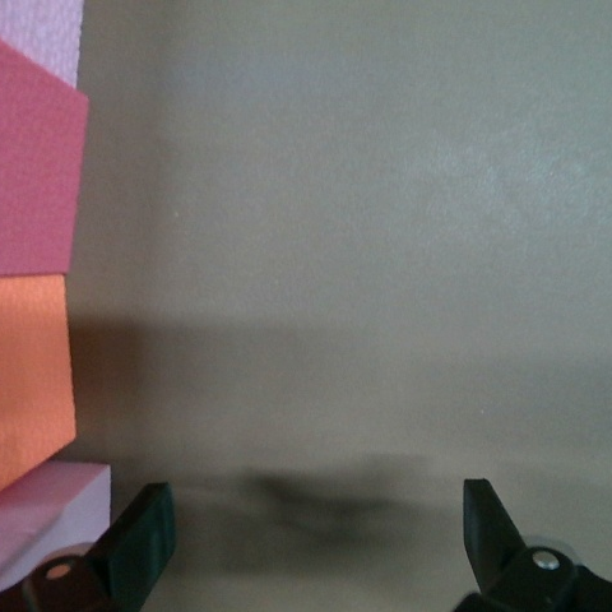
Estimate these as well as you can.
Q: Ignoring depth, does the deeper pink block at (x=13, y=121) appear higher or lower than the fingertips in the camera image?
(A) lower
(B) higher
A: B
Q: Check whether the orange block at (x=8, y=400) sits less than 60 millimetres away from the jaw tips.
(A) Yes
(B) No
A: B
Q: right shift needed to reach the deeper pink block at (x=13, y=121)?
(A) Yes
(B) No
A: B
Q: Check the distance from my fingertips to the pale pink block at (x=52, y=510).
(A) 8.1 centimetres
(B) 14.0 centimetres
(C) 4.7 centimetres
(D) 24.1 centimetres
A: A
